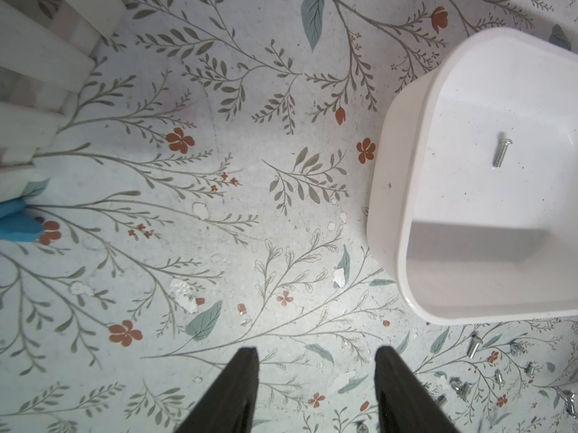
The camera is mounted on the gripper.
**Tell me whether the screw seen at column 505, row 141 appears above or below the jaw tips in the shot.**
In the shot, the screw seen at column 505, row 141 is above the jaw tips.

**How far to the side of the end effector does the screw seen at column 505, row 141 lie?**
My estimate is 15.3 centimeters to the right.

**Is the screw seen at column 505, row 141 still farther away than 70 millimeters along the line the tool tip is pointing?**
yep

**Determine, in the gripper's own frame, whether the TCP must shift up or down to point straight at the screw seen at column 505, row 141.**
It's up in the gripper's frame.

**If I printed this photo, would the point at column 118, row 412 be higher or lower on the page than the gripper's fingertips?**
In the photo, the point at column 118, row 412 appears lower than the gripper's fingertips.

